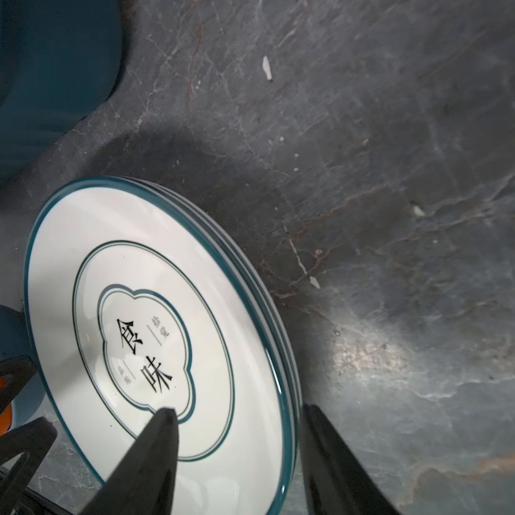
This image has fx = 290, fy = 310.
In this image, the plastic bin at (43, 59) sits on the gripper's left.
As shown by the wrist cam, the gripper reaches the plastic bin in aim by moving up.
The distance separating the white plate at (147, 329) from the fingertips is 4 inches.
